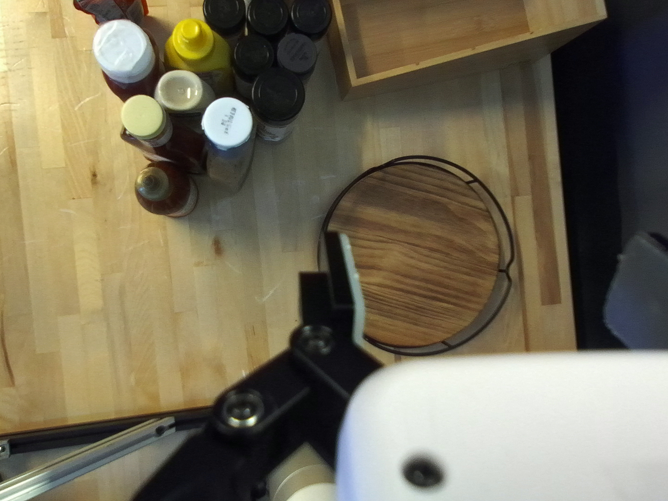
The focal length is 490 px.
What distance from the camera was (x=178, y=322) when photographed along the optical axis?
59.6 cm

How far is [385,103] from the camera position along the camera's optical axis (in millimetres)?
638

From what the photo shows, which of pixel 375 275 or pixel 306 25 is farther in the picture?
pixel 375 275

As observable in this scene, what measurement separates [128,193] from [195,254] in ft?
0.365

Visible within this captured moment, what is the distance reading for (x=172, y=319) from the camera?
595 mm

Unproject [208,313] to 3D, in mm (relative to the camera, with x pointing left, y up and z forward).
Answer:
(157, -79, 603)

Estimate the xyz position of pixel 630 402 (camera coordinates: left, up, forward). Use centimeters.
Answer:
(-4.3, -2.2, 7.7)

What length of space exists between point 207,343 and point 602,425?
1.881 ft

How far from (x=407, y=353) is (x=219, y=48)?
0.418 meters

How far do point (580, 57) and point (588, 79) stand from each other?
43 mm

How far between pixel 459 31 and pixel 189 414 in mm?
593

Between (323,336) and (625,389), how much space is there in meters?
0.054

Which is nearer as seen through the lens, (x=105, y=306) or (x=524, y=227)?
(x=105, y=306)

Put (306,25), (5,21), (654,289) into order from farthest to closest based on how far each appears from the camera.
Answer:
(5,21)
(306,25)
(654,289)

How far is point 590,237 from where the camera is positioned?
0.868 m

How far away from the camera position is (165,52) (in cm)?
48.5

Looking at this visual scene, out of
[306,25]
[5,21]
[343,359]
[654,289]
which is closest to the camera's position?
[343,359]

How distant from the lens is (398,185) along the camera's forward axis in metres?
0.617

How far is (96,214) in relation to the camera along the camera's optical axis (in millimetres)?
576

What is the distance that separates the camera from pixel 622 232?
80.5cm

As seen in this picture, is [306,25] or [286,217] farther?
[286,217]

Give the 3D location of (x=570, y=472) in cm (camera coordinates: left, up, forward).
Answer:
(-3.0, -2.8, 6.6)

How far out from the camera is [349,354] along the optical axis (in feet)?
0.335
